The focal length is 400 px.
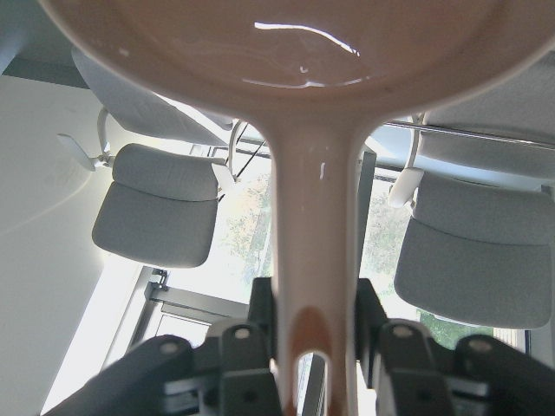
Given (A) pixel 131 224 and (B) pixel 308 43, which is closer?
(B) pixel 308 43

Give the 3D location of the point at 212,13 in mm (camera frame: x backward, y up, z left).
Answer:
(-163, 79, 28)

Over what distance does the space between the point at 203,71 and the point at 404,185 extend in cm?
100.6

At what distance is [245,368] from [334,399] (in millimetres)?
57

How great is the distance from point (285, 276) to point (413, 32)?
0.357ft

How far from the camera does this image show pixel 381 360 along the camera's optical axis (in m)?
0.101

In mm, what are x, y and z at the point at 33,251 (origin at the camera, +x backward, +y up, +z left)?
(-1472, -165, 912)

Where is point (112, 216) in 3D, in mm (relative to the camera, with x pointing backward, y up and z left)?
(-1385, -32, 584)

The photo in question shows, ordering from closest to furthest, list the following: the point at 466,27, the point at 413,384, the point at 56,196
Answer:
the point at 413,384 → the point at 466,27 → the point at 56,196

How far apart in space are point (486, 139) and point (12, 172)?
1.669 meters

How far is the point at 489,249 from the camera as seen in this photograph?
43.81 inches

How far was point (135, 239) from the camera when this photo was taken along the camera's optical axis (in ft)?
4.471

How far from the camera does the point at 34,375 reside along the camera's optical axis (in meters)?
1.344

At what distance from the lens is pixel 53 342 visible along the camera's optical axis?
1.382 metres

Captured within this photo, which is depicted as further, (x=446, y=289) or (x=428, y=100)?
(x=446, y=289)

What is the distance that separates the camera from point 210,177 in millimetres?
1371

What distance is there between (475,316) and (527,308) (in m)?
0.141

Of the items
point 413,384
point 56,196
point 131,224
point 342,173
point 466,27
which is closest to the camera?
point 413,384

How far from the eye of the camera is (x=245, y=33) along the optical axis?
0.537ft

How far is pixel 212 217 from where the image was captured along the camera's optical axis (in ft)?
4.524

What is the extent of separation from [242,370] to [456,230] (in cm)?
114.5

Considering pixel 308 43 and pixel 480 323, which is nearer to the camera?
pixel 308 43

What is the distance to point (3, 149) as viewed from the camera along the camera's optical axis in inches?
62.51
